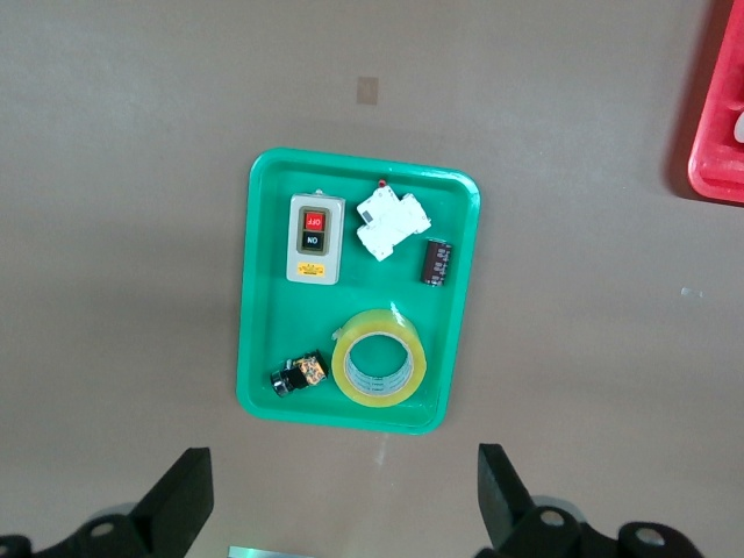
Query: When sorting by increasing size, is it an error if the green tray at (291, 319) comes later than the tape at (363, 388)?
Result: no
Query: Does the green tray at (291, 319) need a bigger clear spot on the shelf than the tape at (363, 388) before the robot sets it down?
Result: yes
